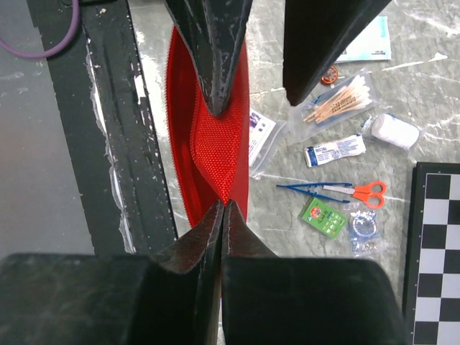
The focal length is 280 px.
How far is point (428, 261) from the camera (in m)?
0.397
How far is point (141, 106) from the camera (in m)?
0.385
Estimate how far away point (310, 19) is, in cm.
11.6
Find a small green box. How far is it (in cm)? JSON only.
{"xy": [326, 219], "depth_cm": 39.1}
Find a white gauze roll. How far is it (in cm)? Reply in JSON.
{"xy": [390, 129], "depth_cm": 37.5}
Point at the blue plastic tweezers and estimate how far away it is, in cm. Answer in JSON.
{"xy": [295, 187], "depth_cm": 40.2}
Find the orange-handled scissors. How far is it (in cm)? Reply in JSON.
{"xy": [366, 193], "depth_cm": 40.4}
